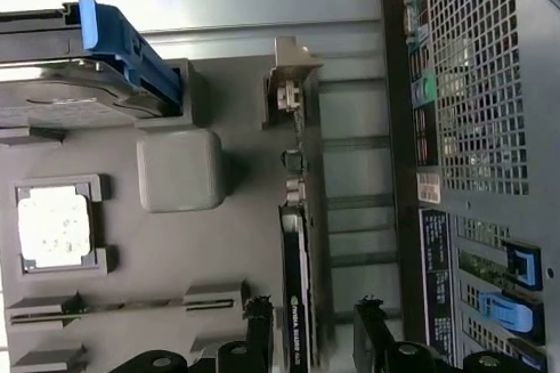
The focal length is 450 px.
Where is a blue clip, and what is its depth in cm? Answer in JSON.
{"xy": [511, 314], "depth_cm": 17.4}
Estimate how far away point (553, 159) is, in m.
0.149
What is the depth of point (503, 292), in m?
0.186
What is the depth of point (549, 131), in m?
0.151
